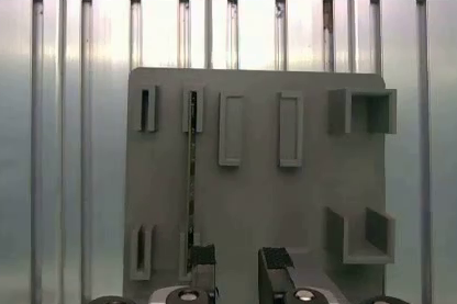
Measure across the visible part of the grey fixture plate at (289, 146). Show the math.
Real size ≈ 20.5 cm
Opposite edges: (125, 203), (382, 210)
Apparent size = √((382 − 125)² + (210 − 203)²) = 257 px
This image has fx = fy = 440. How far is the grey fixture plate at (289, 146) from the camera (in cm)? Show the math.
Depth = focal length × real size ÷ apparent size = 440 × 20.5 ÷ 257 = 35.1 cm
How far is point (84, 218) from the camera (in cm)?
35.1
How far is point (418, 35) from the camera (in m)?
0.36
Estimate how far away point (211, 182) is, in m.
0.34
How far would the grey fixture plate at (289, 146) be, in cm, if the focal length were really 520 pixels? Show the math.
Depth = focal length × real size ÷ apparent size = 520 × 20.5 ÷ 257 = 41.5 cm
